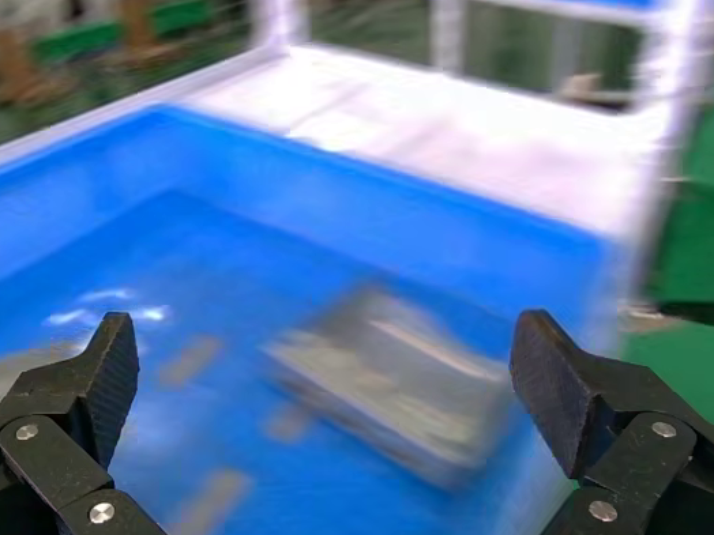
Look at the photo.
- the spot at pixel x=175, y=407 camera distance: 33.9cm
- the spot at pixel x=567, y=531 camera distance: 8.4cm
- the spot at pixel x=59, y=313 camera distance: 39.7cm
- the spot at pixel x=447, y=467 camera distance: 30.2cm
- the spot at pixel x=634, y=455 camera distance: 10.2cm
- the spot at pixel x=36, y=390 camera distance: 11.2cm
